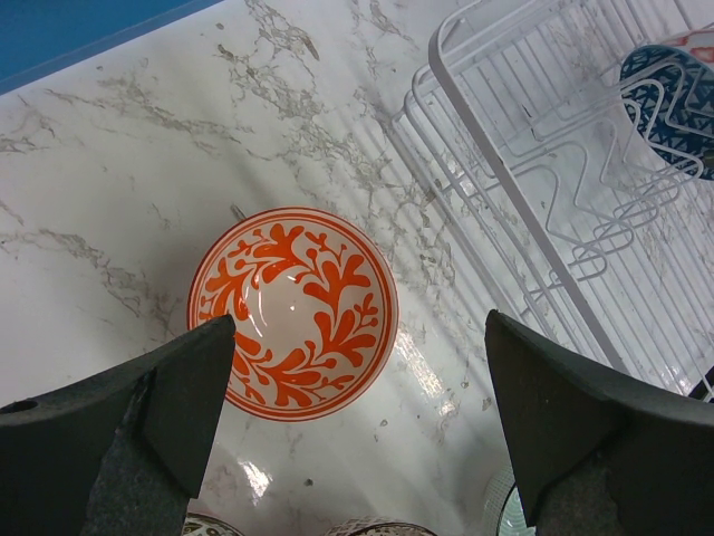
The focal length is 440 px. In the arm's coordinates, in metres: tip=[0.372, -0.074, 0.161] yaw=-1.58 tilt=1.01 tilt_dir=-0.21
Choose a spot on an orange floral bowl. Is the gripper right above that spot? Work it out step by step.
Orange floral bowl: at (306, 287)
Spot straight below the gripper: (298, 319)
Error right in the image: about 0.005 m
Error up in the image: about 0.020 m
Image right, in the arm's axes = (cos(yaw), sin(yaw)) = (cos(-1.58), sin(-1.58)) = (-0.009, -1.000)
Image up, in the arm's axes = (-sin(yaw), cos(yaw)) = (1.000, -0.009)
Move = error right * image right + error up * image up = 0.005 * (-0.009, -1.000) + 0.020 * (1.000, -0.009) = (0.020, -0.005) m
Goal = tip + move = (0.372, -0.074) + (0.020, -0.005) = (0.392, -0.079) m
Distance to move = sqrt(0.020^2 + (-0.005)^2) = 0.021 m
Lined up (within 0.02 m)? 0.021 >= 0.02, so no
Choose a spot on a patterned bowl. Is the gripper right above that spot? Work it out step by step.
Patterned bowl: at (673, 112)
Spot straight below the gripper: (298, 319)
Error right in the image: about 0.267 m
Error up in the image: about 0.148 m
Image right, in the arm's axes = (cos(yaw), sin(yaw)) = (cos(-1.58), sin(-1.58)) = (-0.009, -1.000)
Image up, in the arm's axes = (-sin(yaw), cos(yaw)) = (1.000, -0.009)
Move = error right * image right + error up * image up = 0.267 * (-0.009, -1.000) + 0.148 * (1.000, -0.009) = (0.146, -0.268) m
Goal = tip + move = (0.372, -0.074) + (0.146, -0.268) = (0.518, -0.342) m
Distance to move = sqrt(0.146^2 + (-0.268)^2) = 0.305 m
Lined up (within 0.02 m)? 0.305 >= 0.02, so no
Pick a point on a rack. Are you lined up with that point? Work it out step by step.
Rack: at (586, 235)
Spot straight below the gripper: (298, 319)
Error right in the image: about 0.255 m
Error up in the image: about 0.069 m
Image right, in the arm's axes = (cos(yaw), sin(yaw)) = (cos(-1.58), sin(-1.58)) = (-0.009, -1.000)
Image up, in the arm's axes = (-sin(yaw), cos(yaw)) = (1.000, -0.009)
Move = error right * image right + error up * image up = 0.255 * (-0.009, -1.000) + 0.069 * (1.000, -0.009) = (0.067, -0.256) m
Goal = tip + move = (0.372, -0.074) + (0.067, -0.256) = (0.439, -0.330) m
Distance to move = sqrt(0.067^2 + (-0.256)^2) = 0.265 m
Lined up (within 0.02 m)? 0.265 >= 0.02, so no
